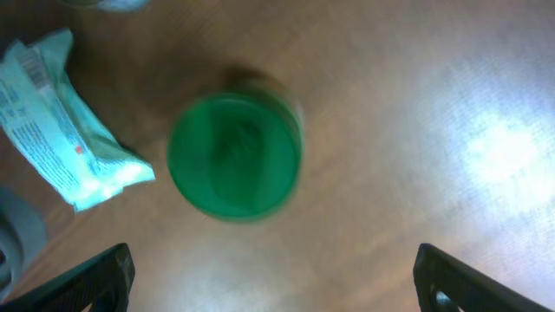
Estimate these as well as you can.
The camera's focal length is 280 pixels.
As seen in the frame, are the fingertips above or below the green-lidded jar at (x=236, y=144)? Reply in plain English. The fingertips appear below the green-lidded jar at (x=236, y=144) in the frame.
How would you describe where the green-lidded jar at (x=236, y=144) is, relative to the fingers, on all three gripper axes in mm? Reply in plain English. In gripper coordinates, the offset from the fingertips to the green-lidded jar at (x=236, y=144) is 18 millimeters to the left, 22 millimeters up and 49 millimeters forward.
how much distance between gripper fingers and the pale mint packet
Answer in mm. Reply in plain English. The pale mint packet is located 185 millimeters from the end effector's fingertips.
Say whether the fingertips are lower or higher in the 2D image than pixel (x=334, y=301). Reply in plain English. The fingertips are higher in the 2D image.
